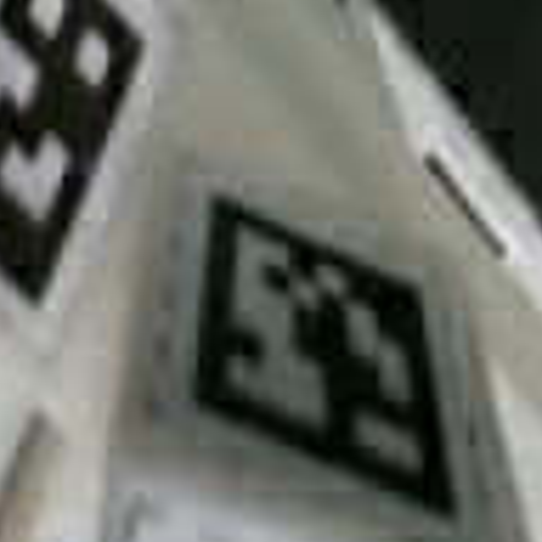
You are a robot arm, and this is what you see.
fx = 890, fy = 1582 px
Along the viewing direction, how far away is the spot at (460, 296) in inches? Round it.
3 inches
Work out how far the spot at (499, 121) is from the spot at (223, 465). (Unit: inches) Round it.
6 inches
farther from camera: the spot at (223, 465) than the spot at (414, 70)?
No
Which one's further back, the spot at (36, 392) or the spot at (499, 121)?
The spot at (499, 121)
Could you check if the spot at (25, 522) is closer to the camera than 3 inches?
No
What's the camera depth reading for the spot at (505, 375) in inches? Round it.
4 inches
